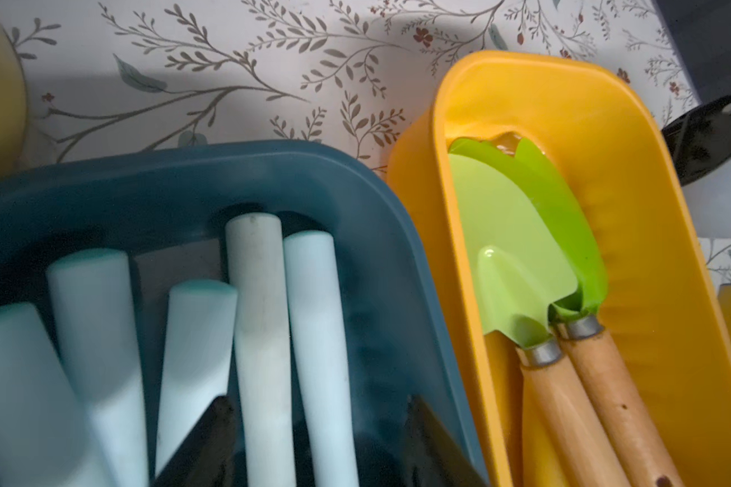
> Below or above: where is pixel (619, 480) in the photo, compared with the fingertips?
below
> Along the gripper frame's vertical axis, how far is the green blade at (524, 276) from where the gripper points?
down: 3 centimeters
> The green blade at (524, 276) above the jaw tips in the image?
yes
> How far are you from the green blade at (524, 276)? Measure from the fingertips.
~14 centimeters
